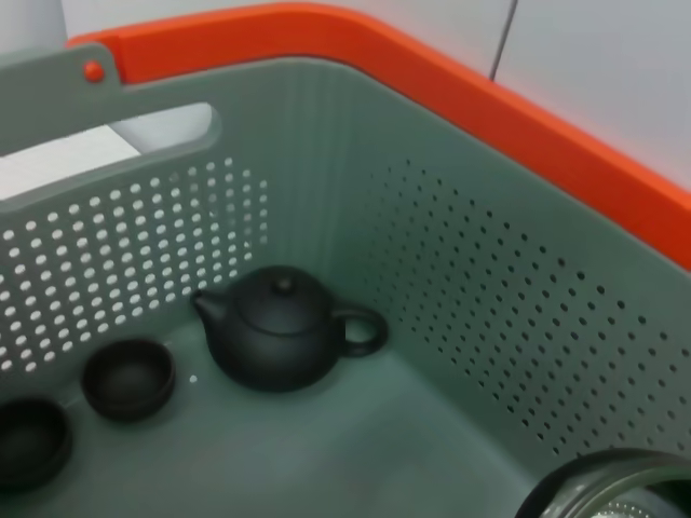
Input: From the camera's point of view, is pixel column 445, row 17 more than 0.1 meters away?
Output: yes
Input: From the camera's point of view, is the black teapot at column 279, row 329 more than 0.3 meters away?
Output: yes
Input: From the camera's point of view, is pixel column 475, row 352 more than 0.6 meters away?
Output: no
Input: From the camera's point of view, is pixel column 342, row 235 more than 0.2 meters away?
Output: yes
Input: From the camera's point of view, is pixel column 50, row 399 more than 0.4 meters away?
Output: no
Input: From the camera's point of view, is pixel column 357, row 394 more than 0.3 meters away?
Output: yes
